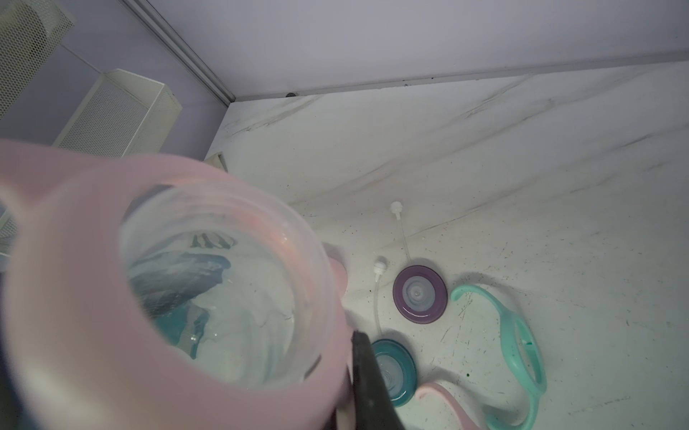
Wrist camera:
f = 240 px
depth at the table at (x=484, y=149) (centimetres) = 36.4
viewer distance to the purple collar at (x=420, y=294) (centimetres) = 30.8
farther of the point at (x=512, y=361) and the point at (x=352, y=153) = point at (x=352, y=153)
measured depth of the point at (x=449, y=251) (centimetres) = 33.3
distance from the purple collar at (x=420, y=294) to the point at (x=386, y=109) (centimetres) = 32.0
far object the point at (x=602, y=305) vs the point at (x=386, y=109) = point at (x=386, y=109)
